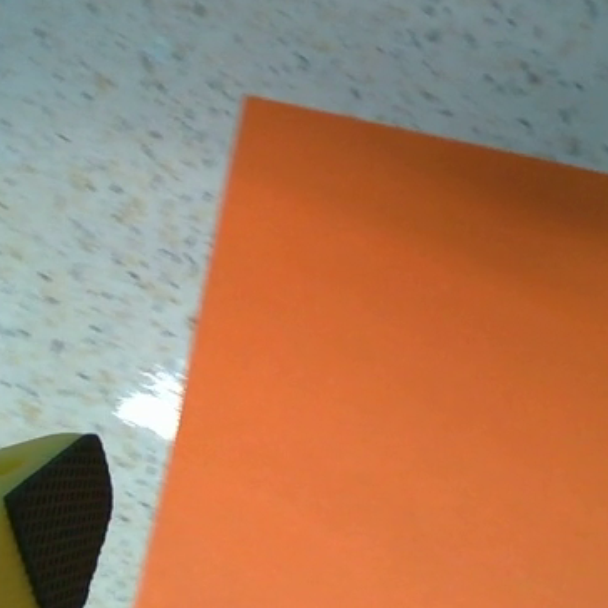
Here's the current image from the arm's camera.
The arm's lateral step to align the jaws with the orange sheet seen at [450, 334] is 2.2 centimeters right.
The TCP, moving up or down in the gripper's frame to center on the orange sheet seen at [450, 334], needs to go 3.4 centimeters down.
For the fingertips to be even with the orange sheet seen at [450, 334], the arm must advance 7.9 centimeters.
